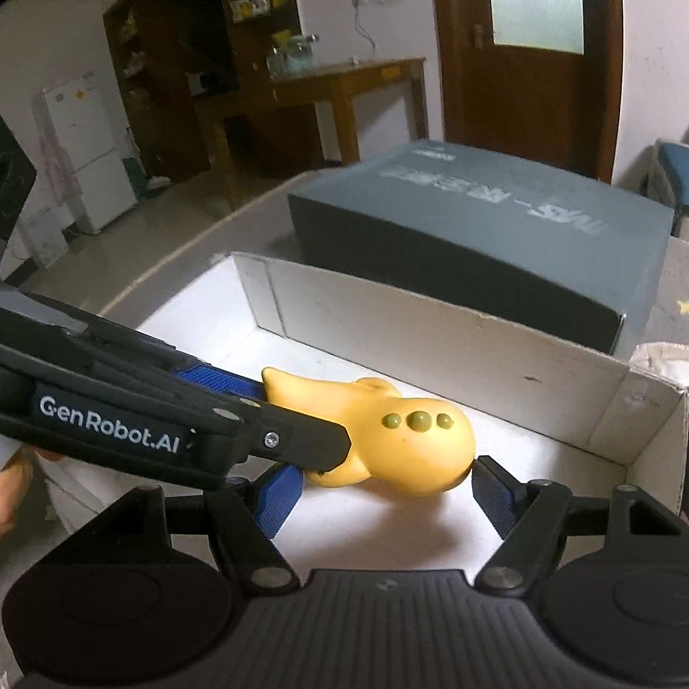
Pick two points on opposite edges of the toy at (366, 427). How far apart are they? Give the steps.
True span ≈ 4.1 cm
Endpoints: (361, 480), (371, 378)
Apparent span = sqrt((371 - 361)^2 + (480 - 378)^2) = 102 px
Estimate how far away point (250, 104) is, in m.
1.249
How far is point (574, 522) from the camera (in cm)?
8.0
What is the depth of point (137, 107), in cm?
246.3
